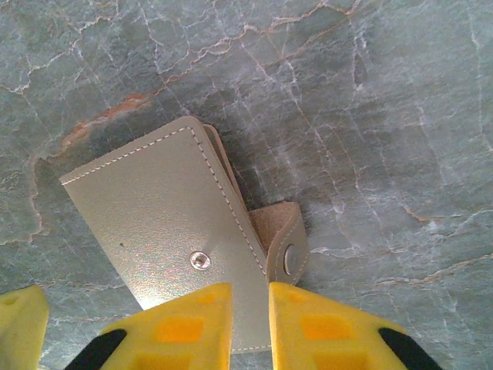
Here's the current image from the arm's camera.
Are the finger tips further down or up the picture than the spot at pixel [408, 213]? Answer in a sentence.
In the picture, the finger tips appear further down.

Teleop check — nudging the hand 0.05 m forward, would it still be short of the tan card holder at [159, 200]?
nope

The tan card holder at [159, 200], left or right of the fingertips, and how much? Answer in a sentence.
The left-right offset of the tan card holder at [159, 200] with respect to the end effector is 0.034 m to the left.

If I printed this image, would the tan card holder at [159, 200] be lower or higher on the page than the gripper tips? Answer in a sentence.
In the image, the tan card holder at [159, 200] appears higher than the gripper tips.

